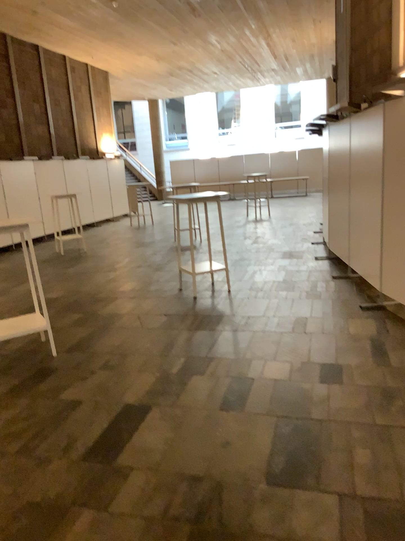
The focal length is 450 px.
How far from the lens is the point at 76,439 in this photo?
2.66 metres

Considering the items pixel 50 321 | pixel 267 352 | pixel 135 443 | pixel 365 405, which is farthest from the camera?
pixel 50 321

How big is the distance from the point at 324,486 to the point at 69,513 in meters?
1.20

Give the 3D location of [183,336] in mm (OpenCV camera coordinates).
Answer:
(-169, 668, 4203)

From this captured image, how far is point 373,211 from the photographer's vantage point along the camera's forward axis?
4555mm

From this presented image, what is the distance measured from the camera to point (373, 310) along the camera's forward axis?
4.45m

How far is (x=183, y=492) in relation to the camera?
2.14 metres

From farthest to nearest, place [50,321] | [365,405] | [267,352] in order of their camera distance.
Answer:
[50,321], [267,352], [365,405]

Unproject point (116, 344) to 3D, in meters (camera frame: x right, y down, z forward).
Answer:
(-0.78, 0.73, 4.11)

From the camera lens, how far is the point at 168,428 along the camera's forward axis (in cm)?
269

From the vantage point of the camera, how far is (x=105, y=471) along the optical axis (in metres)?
2.35

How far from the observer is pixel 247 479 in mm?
2197

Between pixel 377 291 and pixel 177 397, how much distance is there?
2588 millimetres

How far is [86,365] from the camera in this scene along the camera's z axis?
371 cm

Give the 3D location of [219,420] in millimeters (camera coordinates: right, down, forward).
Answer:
(109, 951, 2740)

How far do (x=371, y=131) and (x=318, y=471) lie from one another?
345 centimetres

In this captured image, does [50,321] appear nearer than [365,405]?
No

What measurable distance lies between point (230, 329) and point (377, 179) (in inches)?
80.6

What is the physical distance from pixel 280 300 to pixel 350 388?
1994 mm

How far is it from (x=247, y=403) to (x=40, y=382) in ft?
5.38

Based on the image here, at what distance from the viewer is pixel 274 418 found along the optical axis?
272 cm

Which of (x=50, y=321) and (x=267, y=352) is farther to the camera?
(x=50, y=321)
